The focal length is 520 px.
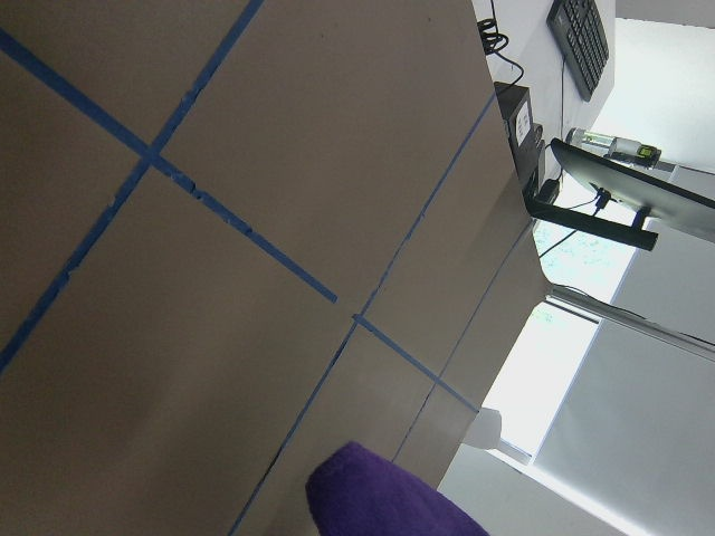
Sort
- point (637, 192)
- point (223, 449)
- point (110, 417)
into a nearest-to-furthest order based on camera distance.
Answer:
1. point (110, 417)
2. point (223, 449)
3. point (637, 192)

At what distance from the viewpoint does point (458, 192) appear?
31.89 inches

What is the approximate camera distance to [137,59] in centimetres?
35.3

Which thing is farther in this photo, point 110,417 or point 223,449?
point 223,449

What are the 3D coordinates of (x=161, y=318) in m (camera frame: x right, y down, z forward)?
(-0.170, 0.041, 0.450)

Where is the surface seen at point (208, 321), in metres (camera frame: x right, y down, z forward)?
(-0.142, 0.048, 0.495)

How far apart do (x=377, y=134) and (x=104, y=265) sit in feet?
1.08

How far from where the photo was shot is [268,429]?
64.1 cm

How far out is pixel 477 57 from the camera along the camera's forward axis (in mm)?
705

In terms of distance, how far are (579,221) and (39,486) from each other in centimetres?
107.1

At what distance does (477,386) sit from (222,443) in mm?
848

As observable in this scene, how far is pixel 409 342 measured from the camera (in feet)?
2.87

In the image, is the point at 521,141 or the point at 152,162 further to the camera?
the point at 521,141

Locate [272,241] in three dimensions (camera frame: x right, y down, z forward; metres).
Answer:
(-0.086, -0.030, 0.522)

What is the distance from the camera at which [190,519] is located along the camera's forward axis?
58.6 centimetres

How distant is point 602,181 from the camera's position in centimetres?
101.7

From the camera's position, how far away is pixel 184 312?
0.47m

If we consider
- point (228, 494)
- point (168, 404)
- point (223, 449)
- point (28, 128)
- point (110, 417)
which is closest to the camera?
point (28, 128)

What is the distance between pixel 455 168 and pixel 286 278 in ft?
1.13

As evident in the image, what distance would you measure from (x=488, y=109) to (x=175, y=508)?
0.68 meters

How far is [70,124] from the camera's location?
336 millimetres

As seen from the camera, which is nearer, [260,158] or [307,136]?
[260,158]

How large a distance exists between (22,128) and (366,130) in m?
0.34
